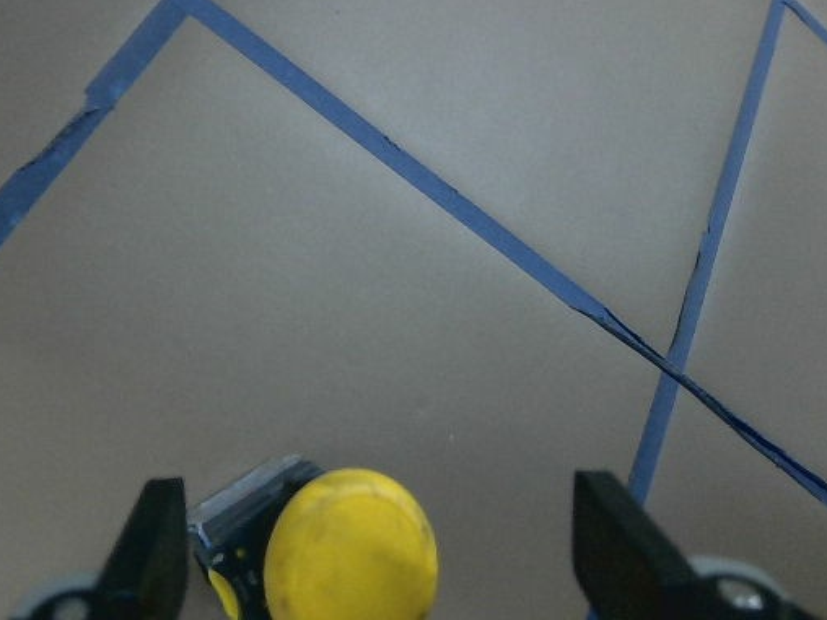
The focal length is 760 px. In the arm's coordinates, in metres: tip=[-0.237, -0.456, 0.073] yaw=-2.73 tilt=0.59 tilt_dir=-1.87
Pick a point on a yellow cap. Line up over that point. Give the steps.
Yellow cap: pixel (350, 555)
Going straight down, the gripper lands at: (324, 500)
Gap right in the image ≈ 0.005 m
Gap up in the image ≈ -0.012 m
Image right, in the arm's axes = (cos(yaw), sin(yaw)) = (cos(-2.73), sin(-2.73)) = (-0.916, -0.400)
Image up, in the arm's axes = (-sin(yaw), cos(yaw)) = (0.400, -0.916)
Move = gap right × image right + gap up × image up = 0.005 × (-0.916, -0.400) + (-0.012) × (0.400, -0.916) = (-0.009, 0.009) m
New position = tip + move = (-0.237, -0.456) + (-0.009, 0.009) = (-0.246, -0.447) m
Length of the move = √((-0.009)² + 0.009²) = 0.013 m
Lined up to begin with (within 0.02 m)? 0.013 < 0.02, so yes
